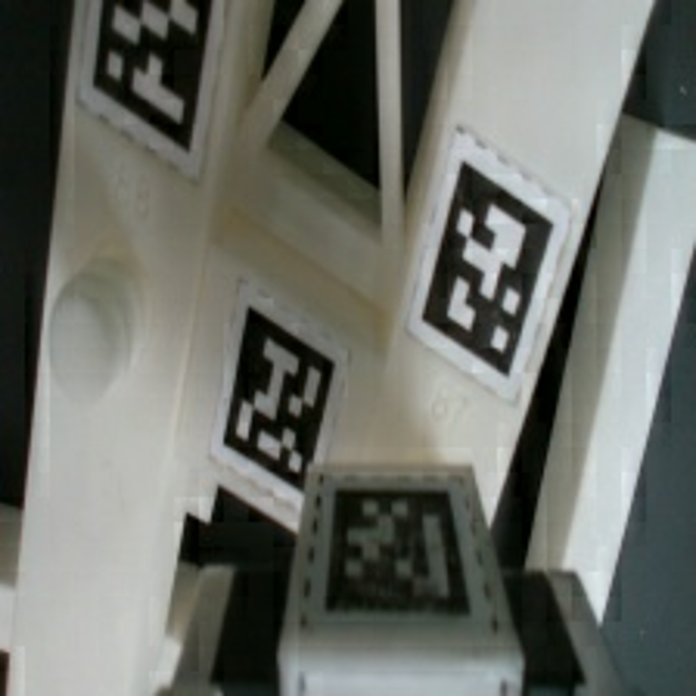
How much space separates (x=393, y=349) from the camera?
0.349 feet

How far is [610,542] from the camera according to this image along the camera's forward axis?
19.7 centimetres

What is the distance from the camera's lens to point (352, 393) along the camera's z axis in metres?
0.109

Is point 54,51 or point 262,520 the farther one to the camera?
point 262,520

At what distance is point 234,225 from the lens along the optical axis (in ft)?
0.354

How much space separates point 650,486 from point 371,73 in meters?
0.161

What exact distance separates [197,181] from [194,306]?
0.050 ft

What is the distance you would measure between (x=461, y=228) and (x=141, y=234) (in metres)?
0.066

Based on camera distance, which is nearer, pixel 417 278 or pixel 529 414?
pixel 417 278

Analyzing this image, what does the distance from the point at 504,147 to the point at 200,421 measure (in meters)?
0.073

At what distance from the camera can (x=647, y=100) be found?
0.622 feet

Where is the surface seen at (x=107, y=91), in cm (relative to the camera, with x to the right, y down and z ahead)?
(-4.8, -2.8, 9.7)

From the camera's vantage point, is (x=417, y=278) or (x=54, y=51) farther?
(x=54, y=51)

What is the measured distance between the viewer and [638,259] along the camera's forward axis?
0.174 metres

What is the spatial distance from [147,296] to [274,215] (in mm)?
29

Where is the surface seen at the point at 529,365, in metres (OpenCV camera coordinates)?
(0.038, 0.003, 0.106)

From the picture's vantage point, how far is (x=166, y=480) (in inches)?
4.43

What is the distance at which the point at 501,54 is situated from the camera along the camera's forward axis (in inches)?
3.71

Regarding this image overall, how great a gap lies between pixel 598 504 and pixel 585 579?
2.0 cm

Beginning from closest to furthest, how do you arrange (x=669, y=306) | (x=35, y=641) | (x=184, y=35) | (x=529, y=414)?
(x=184, y=35) → (x=35, y=641) → (x=669, y=306) → (x=529, y=414)

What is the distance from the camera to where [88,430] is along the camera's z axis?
0.110 m

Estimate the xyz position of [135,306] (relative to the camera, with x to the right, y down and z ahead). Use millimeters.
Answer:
(-46, -4, 104)

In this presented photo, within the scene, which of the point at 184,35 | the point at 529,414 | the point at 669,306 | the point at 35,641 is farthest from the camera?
the point at 529,414
